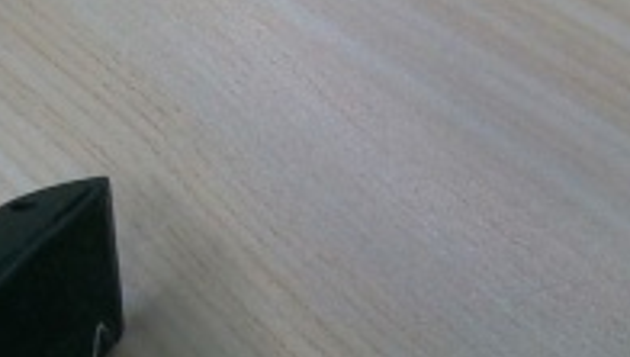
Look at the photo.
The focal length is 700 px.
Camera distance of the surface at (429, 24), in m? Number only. 0.118
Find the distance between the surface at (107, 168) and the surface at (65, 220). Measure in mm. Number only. 38
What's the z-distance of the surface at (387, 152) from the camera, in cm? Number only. 10.9
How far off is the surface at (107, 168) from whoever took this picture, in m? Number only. 0.113
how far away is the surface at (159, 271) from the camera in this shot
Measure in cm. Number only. 10.5
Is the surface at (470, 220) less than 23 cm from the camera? yes
